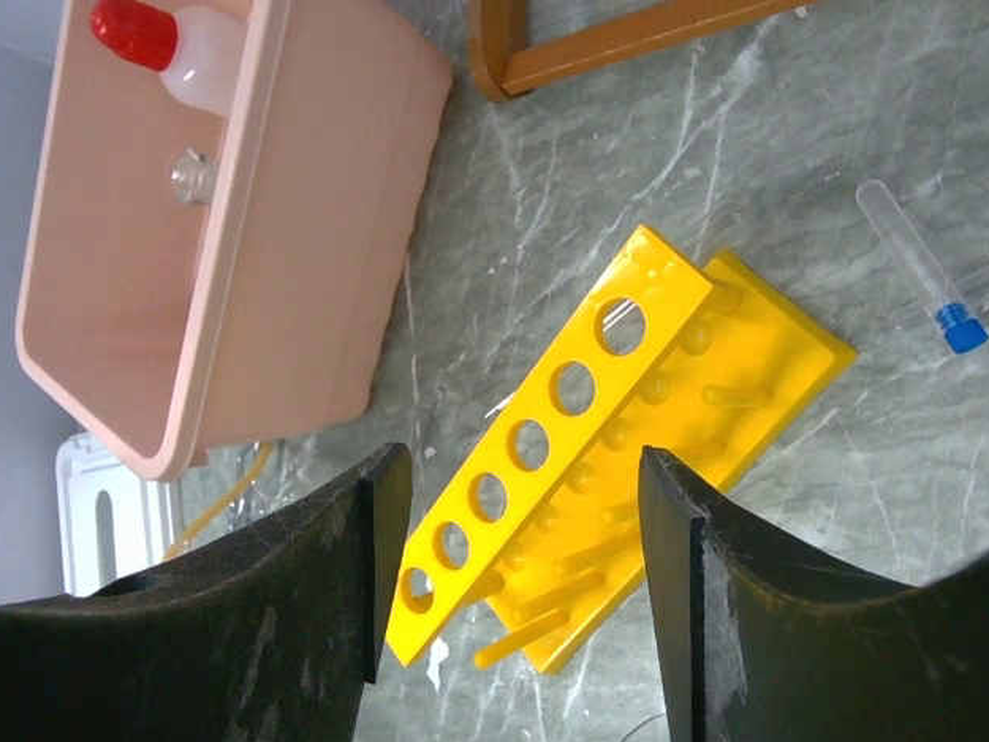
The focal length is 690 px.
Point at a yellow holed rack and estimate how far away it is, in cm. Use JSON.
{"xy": [731, 363], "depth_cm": 31.5}
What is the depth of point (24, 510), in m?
0.70
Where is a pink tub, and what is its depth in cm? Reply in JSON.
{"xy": [204, 309], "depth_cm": 32.2}
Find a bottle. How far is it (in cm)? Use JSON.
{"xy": [185, 43], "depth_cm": 39.5}
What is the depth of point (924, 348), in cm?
28.3
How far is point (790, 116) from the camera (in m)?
0.31
